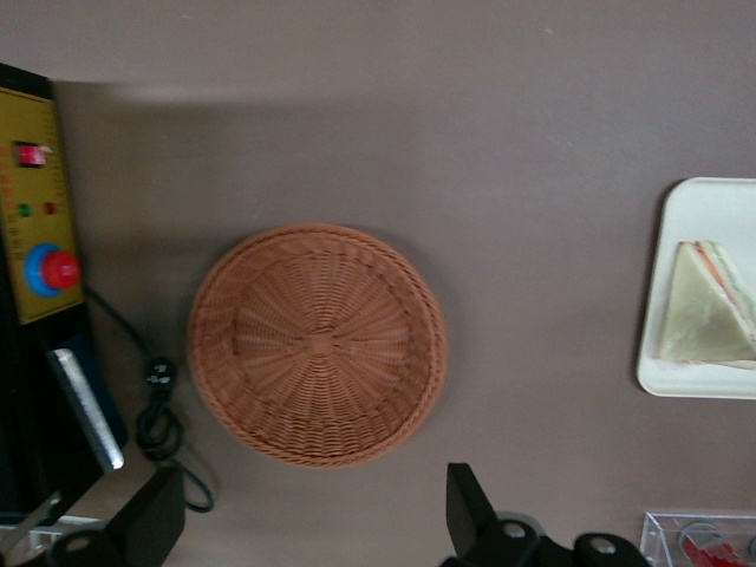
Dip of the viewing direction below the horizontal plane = 78 deg
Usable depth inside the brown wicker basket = 44 mm
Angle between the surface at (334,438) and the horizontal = 52 deg
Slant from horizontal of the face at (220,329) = 55 deg
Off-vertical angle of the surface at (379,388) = 82 deg
